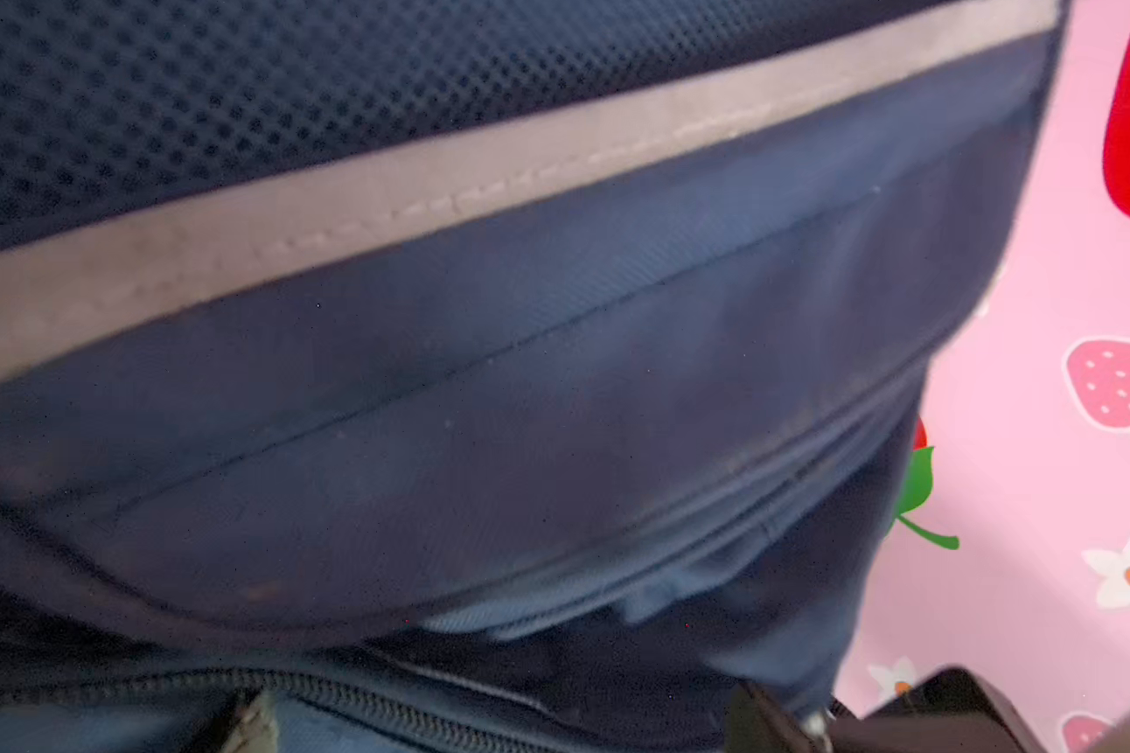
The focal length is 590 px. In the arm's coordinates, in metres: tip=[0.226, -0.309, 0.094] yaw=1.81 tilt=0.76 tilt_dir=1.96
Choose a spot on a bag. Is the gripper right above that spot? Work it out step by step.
Bag: at (116, 94)
Spot straight below the gripper: (433, 647)
Error right in the image ≈ -0.034 m
Error up in the image ≈ 0.084 m
Image right, in the arm's axes = (cos(yaw), sin(yaw)) = (cos(1.81), sin(1.81)) = (-0.237, 0.972)
Image up, in the arm's axes = (-sin(yaw), cos(yaw)) = (-0.972, -0.237)
Move = error right * image right + error up * image up = -0.034 * (-0.237, 0.972) + 0.084 * (-0.972, -0.237) = (-0.074, -0.053) m
New position = tip + move = (0.226, -0.309) + (-0.074, -0.053) = (0.152, -0.362) m
Length of the move = sqrt((-0.074)^2 + (-0.053)^2) = 0.091 m
Lined up (within 0.02 m)? 0.091 >= 0.02, so no
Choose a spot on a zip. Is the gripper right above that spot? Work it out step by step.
Zip: at (327, 694)
Spot straight below the gripper: (433, 647)
Error right in the image ≈ -0.020 m
Error up in the image ≈ 0.005 m (as if seen from straight overhead; perspective puts the point's pixel below the landing spot)
Image right, in the arm's axes = (cos(yaw), sin(yaw)) = (cos(1.81), sin(1.81)) = (-0.237, 0.972)
Image up, in the arm's axes = (-sin(yaw), cos(yaw)) = (-0.972, -0.237)
Move = error right * image right + error up * image up = -0.020 * (-0.237, 0.972) + 0.005 * (-0.972, -0.237) = (0.000, -0.021) m
New position = tip + move = (0.226, -0.309) + (0.000, -0.021) = (0.226, -0.330) m
Length of the move = sqrt(0.000^2 + (-0.021)^2) = 0.021 m
Lined up (within 0.02 m)? 0.021 >= 0.02, so no
